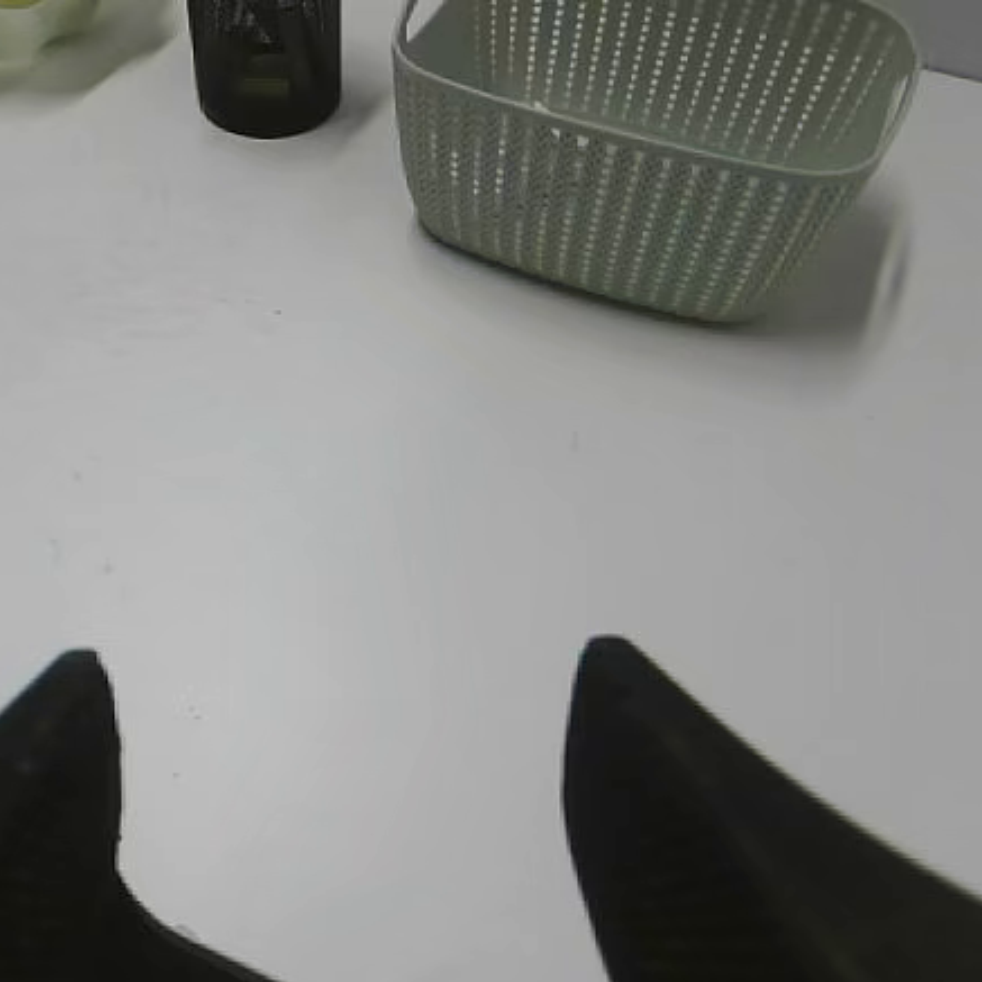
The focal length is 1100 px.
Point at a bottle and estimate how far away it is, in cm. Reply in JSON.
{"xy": [266, 55], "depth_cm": 54.6}
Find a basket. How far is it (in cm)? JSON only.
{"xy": [659, 156], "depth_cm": 42.2}
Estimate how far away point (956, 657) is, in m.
0.382
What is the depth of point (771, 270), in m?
0.450
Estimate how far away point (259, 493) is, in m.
0.426
